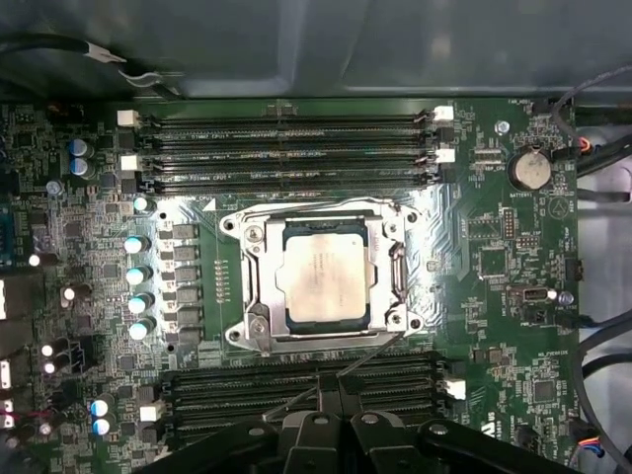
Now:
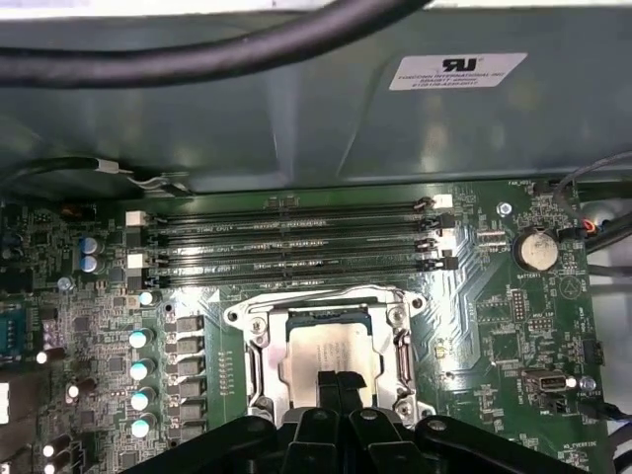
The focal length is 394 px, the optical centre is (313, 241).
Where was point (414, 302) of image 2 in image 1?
[409, 216]
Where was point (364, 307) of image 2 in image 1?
[361, 219]
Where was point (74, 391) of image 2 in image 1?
[70, 294]
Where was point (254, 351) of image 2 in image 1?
[250, 259]
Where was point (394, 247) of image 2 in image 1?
[392, 161]
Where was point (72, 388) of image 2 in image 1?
[68, 291]
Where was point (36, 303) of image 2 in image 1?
[24, 207]
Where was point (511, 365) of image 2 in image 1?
[497, 280]
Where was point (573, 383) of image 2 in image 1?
[553, 295]
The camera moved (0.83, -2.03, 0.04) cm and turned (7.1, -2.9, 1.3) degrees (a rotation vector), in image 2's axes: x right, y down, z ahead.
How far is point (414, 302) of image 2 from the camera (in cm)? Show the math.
Match in image 1: (409, 216)
Lens distortion: small
Corrected for the turn = (409, 216) rotated by (-7.1, 2.9, -1.3) degrees = (430, 262)
Disparity in y = 262 - 302 = -40 px
Pixels from centre = 262 - 241 = 21 px
Depth = (focal length * move down - pixels from centre * move ahead) / disparity = (394 * (-2.03) - 21 * 0.04) / (-40) = (-799.82 - 0.84) / (-40) = -800.66 / (-40) = 20.0 cm
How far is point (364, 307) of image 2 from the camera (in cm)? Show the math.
Match in image 1: (361, 219)
Lens distortion: small
Corrected for the turn = (361, 219) rotated by (-7.1, 2.9, -1.3) degrees = (381, 267)
Disparity in y = 267 - 307 = -40 px
Pixels from centre = 267 - 241 = 26 px
Depth = (focal length * move down - pixels from centre * move ahead) / disparity = (394 * (-2.03) - 26 * 0.04) / (-40) = (-799.82 - 1.04) / (-40) = -800.86 / (-40) = 20.0 cm
